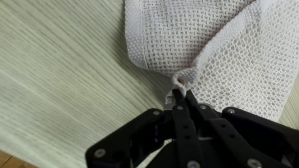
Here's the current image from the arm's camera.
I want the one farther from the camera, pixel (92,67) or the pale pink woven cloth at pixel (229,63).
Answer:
The pale pink woven cloth at pixel (229,63), I'd say.
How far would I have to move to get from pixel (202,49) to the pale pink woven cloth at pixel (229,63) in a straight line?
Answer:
The distance is about 4.2cm.
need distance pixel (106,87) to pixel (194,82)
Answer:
Roughly 8.8cm in a straight line.
